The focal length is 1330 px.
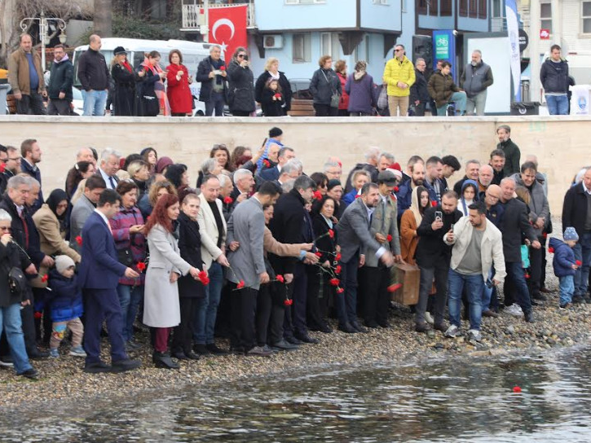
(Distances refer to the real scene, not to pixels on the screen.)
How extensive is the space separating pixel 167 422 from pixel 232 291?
307 cm

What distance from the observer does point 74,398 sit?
39.3 feet

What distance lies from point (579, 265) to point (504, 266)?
7.47 ft

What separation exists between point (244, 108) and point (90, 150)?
29.5ft

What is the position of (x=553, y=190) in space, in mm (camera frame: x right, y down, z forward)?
(4876, -595, 25005)

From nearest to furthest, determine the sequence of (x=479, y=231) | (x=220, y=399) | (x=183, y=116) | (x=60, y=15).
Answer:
(x=220, y=399)
(x=479, y=231)
(x=183, y=116)
(x=60, y=15)

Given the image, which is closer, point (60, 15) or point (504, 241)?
point (504, 241)

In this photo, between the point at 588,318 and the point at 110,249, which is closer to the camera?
the point at 110,249

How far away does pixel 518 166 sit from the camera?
2110 cm

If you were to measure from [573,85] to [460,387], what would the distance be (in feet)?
58.2

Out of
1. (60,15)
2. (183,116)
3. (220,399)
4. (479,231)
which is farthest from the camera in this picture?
(60,15)

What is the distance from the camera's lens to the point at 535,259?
1719 centimetres

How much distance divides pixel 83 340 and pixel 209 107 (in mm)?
11235

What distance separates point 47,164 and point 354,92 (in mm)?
6078

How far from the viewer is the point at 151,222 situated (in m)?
12.8

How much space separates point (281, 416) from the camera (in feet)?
37.5

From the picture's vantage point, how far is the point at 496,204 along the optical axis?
625 inches

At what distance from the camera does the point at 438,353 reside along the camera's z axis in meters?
14.6

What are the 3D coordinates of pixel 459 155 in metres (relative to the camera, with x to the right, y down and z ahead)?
(3.03, -1.23, 24.51)

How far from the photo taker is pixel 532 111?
2998 cm

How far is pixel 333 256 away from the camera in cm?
1499

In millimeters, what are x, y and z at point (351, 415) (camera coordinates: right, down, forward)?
(489, 1689, 11500)
